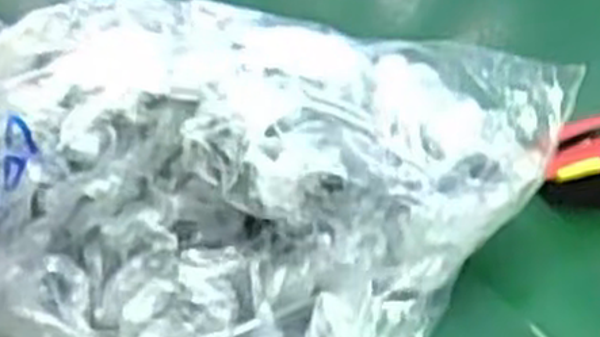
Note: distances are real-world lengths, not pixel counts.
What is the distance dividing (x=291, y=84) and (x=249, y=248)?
8.4 cm

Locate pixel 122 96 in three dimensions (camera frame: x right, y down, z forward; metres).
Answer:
(-0.083, -0.034, 0.516)

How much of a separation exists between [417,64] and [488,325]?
0.141 m

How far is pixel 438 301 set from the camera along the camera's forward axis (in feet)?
1.654

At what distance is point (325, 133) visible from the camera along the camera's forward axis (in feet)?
1.656

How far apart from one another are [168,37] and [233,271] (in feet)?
0.455

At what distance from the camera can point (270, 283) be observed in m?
0.498

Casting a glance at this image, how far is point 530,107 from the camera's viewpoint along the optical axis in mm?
542

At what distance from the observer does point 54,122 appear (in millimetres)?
507

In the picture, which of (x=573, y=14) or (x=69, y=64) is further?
(x=573, y=14)

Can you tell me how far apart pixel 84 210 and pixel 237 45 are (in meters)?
0.117

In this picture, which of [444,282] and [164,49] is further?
[164,49]

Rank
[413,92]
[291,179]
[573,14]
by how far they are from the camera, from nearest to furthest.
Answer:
[291,179] → [413,92] → [573,14]

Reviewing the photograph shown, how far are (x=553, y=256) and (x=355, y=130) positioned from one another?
0.139 m

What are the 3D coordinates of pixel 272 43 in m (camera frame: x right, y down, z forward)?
(-0.013, -0.063, 0.546)

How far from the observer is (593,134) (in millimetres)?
579

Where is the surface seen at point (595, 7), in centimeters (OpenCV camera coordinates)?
(27.0, -14.8, 95.3)

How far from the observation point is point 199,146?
0.509 metres

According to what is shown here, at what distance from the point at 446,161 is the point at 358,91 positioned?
0.057m

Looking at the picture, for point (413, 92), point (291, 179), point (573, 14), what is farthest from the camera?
point (573, 14)

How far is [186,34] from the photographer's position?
0.563 m

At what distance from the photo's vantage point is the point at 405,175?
19.98 inches

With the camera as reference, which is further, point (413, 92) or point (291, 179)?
point (413, 92)
